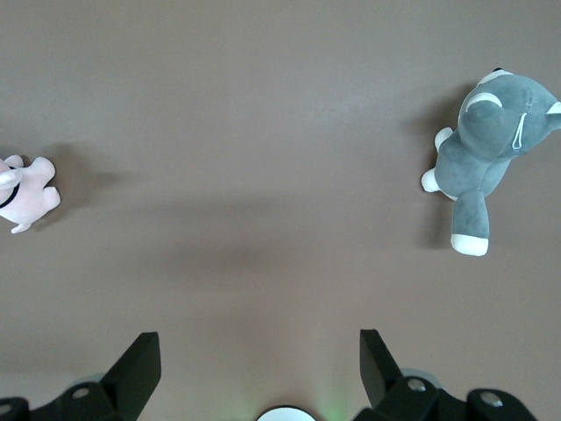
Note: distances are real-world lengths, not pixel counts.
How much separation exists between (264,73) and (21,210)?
47.2 centimetres

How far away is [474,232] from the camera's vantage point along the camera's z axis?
1.635 ft

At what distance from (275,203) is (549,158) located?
48.4cm

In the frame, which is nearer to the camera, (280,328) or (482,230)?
(482,230)

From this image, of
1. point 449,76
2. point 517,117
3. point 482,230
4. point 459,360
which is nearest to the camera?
point 517,117

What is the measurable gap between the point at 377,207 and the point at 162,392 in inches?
22.87

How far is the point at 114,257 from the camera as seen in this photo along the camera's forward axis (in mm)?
651

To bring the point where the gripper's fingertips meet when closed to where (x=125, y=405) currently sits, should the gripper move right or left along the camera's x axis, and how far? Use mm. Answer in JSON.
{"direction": "left", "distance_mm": 45}

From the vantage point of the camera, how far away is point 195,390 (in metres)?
0.702

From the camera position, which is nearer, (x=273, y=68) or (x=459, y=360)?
(x=273, y=68)

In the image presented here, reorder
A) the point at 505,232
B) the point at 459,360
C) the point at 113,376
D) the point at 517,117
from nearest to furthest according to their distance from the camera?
the point at 113,376
the point at 517,117
the point at 505,232
the point at 459,360

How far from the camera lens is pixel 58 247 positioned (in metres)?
0.651

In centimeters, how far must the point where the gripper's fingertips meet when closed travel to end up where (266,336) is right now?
54.2

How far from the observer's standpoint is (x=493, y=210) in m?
0.606

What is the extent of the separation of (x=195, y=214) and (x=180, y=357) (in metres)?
0.302

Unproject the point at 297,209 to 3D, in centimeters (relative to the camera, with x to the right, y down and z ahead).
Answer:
(2.7, -0.5, 62.0)

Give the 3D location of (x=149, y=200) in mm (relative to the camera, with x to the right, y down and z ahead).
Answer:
(-246, -21, 626)

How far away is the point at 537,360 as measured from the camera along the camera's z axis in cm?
66.0

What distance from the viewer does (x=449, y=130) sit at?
1.853 feet

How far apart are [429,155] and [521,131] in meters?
0.164

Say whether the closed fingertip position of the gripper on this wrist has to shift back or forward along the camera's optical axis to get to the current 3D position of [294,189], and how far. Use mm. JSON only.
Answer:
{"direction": "forward", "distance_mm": 449}

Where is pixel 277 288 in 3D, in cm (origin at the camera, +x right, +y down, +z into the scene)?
(-1.0, 14.6, 65.1)

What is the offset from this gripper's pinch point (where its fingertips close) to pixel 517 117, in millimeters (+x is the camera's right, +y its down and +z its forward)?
(312, -181, 267)

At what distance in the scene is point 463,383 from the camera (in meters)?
0.677

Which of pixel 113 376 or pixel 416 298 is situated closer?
pixel 113 376

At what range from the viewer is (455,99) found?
1.874 feet

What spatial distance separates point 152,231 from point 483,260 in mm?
619
